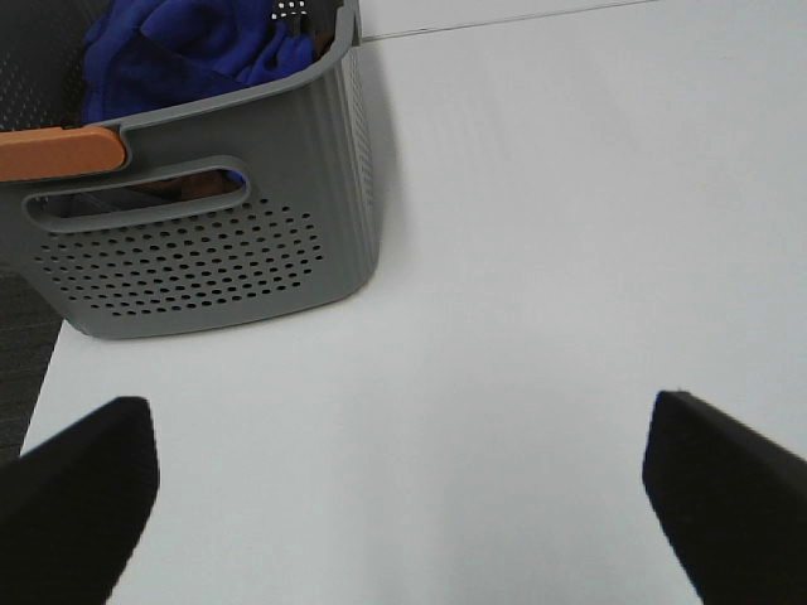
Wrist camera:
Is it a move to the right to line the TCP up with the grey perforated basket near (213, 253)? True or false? false
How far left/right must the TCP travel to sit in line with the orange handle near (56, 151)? Close to 163mm left.
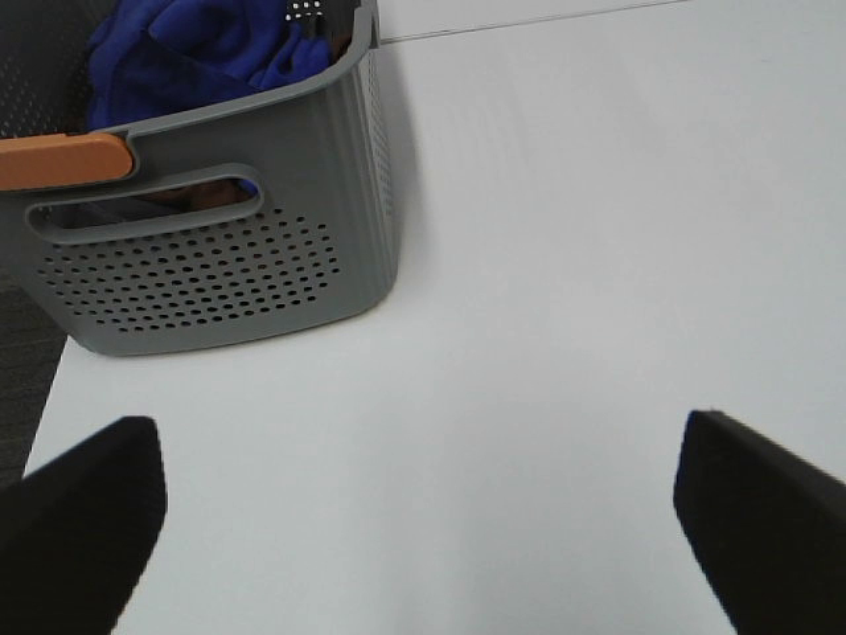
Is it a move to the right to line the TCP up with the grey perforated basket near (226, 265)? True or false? false
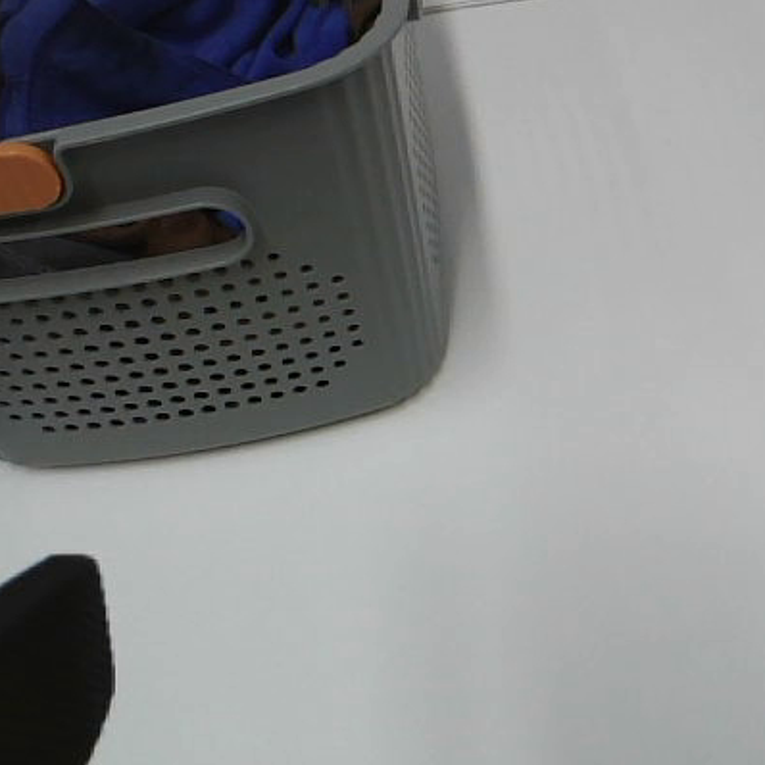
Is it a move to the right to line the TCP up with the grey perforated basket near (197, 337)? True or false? false
